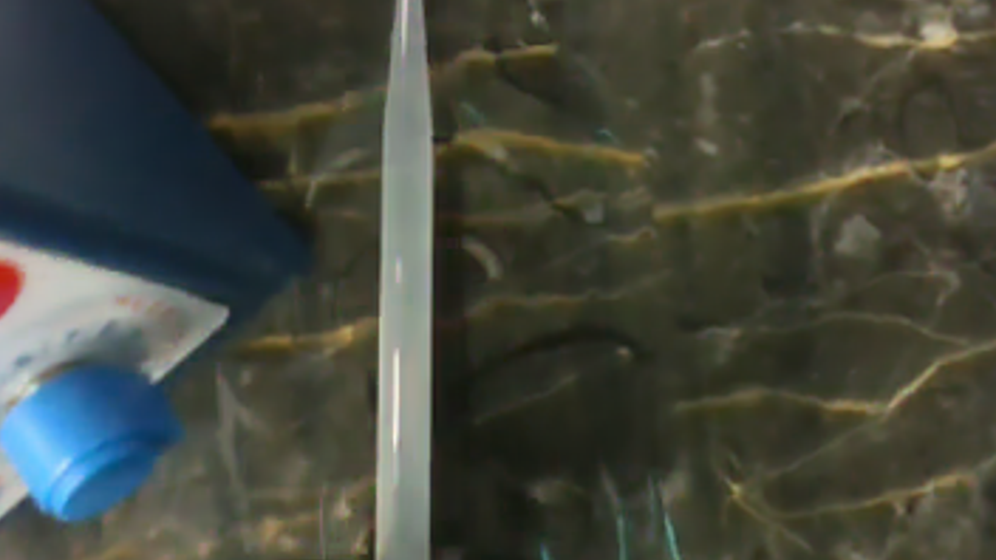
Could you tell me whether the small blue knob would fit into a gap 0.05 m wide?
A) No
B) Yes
B
